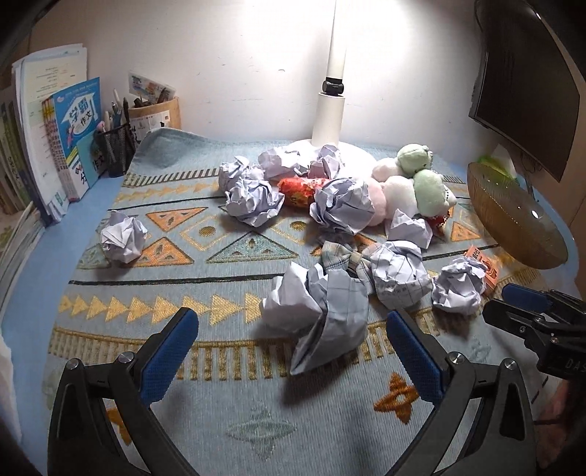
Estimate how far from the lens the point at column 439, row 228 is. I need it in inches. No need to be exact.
~10 inches
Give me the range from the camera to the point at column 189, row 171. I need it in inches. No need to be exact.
~13 inches
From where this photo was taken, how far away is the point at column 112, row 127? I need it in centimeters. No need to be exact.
~26 centimeters
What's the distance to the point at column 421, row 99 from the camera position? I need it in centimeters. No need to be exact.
~36 centimeters
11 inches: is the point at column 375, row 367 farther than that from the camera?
no
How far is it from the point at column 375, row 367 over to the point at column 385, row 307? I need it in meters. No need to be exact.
~0.06 meters
